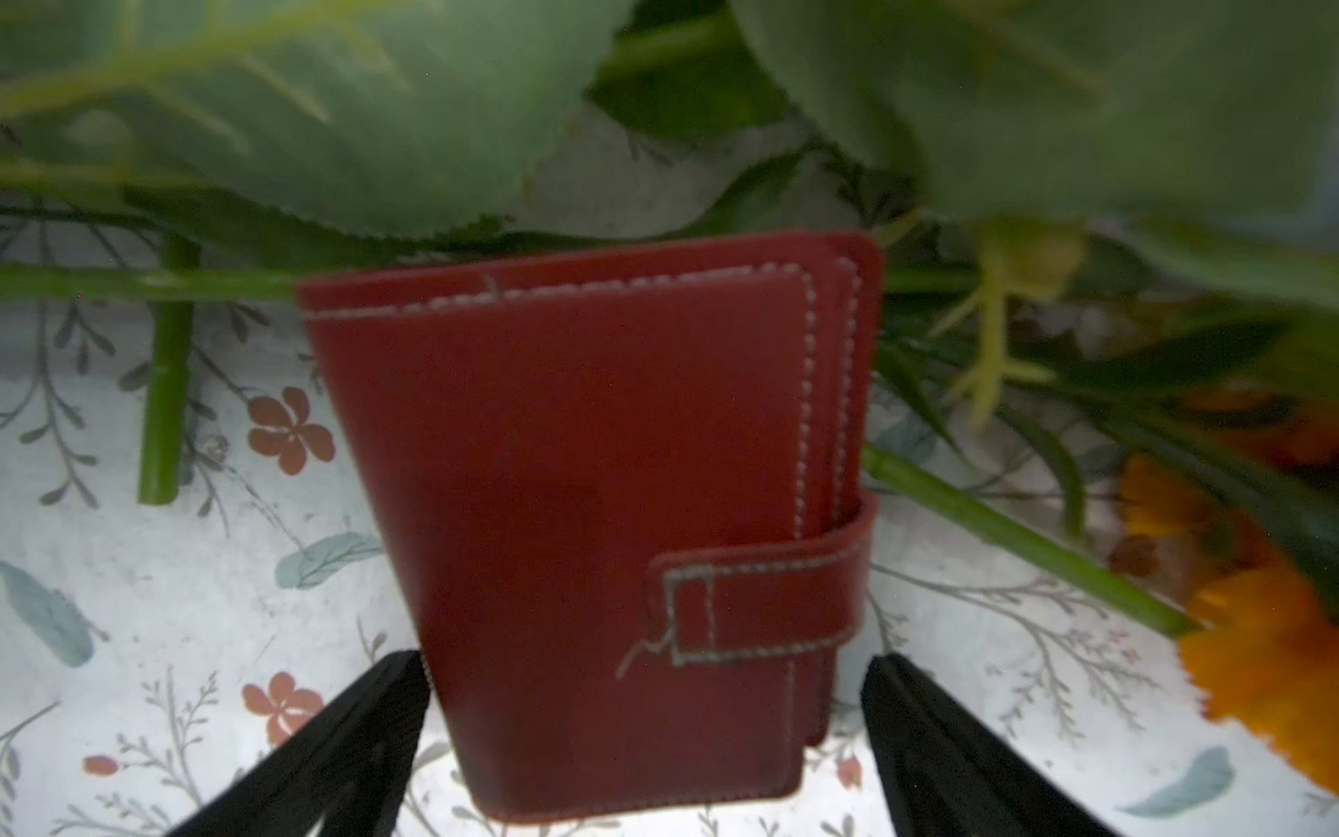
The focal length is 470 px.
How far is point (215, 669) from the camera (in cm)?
11.0
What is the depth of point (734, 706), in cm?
8.3
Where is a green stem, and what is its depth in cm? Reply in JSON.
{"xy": [890, 469], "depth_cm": 8.5}
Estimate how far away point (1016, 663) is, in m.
0.11
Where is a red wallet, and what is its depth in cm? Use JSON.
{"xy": [602, 413], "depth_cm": 6.4}
